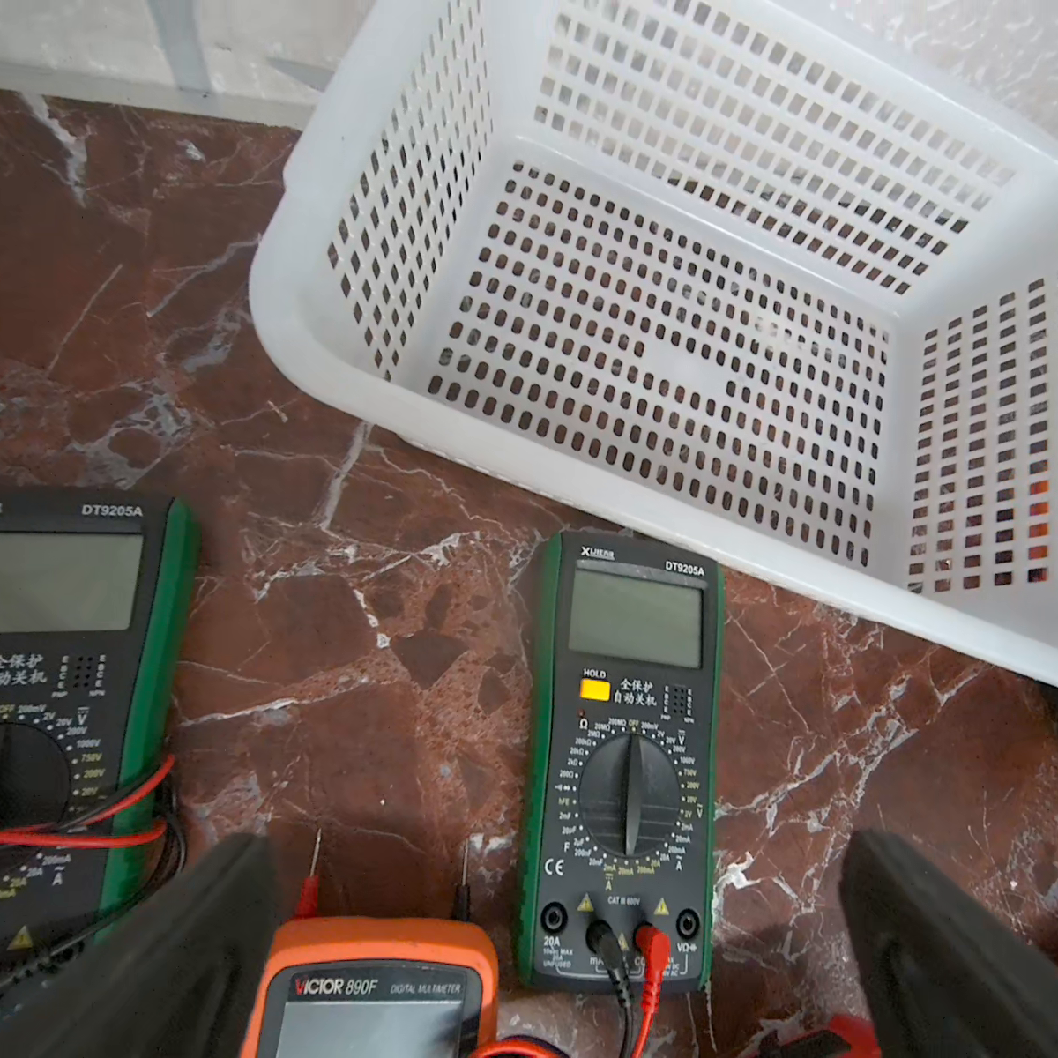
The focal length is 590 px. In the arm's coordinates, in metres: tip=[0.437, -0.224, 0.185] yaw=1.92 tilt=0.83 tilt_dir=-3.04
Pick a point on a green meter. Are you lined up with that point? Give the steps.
Green meter: at (618, 761)
Where the gripper would land, going straight down: (456, 786)
Error right in the picture ≈ 0.064 m
Error up in the picture ≈ 0.010 m
Picture right, in the arm's axes = (cos(yaw), sin(yaw)) = (cos(1.92), sin(1.92)) = (-0.342, 0.940)
Picture up, in the arm's axes = (-sin(yaw), cos(yaw)) = (-0.940, -0.342)
Move = error right × picture right + error up × picture up = 0.064 × (-0.342, 0.940) + 0.010 × (-0.940, -0.342) = (-0.031, 0.057) m
New position = tip + move = (0.437, -0.224) + (-0.031, 0.057) = (0.406, -0.167) m
Distance to move = √((-0.031)² + 0.057²) = 0.065 m
Lined up (within 0.02 m)? 0.065 ≥ 0.02, so no
